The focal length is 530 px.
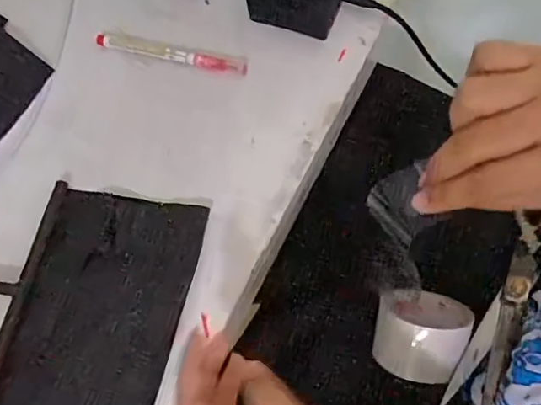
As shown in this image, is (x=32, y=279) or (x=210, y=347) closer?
(x=210, y=347)

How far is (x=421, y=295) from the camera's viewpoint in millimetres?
470

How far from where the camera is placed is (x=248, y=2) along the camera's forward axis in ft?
1.57

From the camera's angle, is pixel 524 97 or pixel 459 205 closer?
pixel 524 97

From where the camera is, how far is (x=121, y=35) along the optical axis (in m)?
0.50

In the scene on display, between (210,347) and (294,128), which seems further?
(294,128)

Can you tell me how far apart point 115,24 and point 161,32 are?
42mm

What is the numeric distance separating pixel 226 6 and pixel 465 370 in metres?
0.38

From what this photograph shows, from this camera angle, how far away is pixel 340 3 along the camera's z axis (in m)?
0.47

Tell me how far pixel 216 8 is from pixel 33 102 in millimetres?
182

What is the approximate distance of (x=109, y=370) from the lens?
0.39 metres

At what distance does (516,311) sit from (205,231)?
0.26m

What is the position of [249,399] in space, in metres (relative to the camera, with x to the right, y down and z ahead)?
(-0.010, 0.107, 0.289)

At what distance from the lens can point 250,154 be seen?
0.44 m

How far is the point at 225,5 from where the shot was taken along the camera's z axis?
0.50m

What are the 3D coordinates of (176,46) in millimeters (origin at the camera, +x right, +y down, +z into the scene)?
(-84, -142, 496)

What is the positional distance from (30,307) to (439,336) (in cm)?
31.0

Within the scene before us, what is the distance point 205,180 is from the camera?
0.44m

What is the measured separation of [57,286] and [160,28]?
249 millimetres

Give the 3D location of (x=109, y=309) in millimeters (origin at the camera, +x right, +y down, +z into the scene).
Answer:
(-119, 80, 408)

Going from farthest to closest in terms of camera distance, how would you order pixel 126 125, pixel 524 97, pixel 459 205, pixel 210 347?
pixel 126 125, pixel 210 347, pixel 459 205, pixel 524 97

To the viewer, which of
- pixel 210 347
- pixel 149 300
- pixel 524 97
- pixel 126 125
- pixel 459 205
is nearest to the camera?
pixel 524 97

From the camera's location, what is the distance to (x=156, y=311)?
1.338ft
